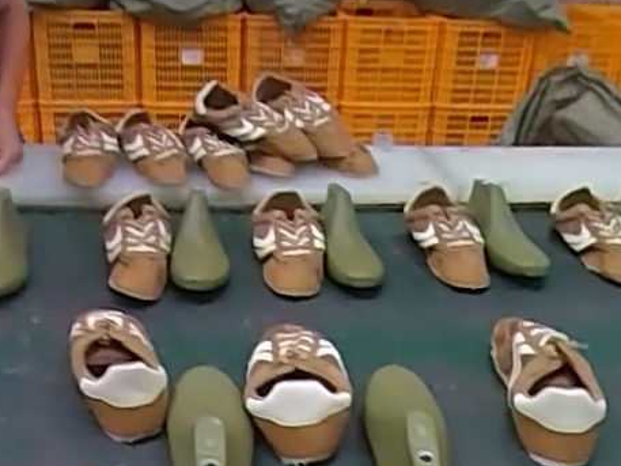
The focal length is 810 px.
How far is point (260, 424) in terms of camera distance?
0.804 meters

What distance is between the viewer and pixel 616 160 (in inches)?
65.97

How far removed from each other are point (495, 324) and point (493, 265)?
0.623ft

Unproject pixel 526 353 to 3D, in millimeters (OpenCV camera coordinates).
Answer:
(245, 137, 929)

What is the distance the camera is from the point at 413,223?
4.208 feet

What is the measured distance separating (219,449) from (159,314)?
1.208 ft

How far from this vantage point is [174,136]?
1.374 metres

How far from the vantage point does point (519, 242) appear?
125.5 centimetres

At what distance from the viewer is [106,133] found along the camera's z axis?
4.457 feet

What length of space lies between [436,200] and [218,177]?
0.370 m

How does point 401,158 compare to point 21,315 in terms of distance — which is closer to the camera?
point 21,315

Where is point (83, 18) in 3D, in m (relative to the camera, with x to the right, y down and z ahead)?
(-0.784, -0.742, 2.750)

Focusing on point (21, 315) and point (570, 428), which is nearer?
point (570, 428)

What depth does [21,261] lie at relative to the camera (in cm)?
106.3

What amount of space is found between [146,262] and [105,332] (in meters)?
0.229

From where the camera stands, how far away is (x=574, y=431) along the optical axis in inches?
32.11

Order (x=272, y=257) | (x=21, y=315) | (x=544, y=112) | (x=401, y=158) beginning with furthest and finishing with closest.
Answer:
(x=544, y=112) > (x=401, y=158) > (x=272, y=257) > (x=21, y=315)

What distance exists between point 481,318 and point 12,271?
2.049 feet

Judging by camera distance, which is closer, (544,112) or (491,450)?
(491,450)

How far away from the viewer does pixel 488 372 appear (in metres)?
0.977

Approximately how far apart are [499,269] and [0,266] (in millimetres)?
708

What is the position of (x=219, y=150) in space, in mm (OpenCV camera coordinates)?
(-154, -140, 1360)

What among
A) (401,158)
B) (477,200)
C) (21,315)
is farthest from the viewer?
(401,158)
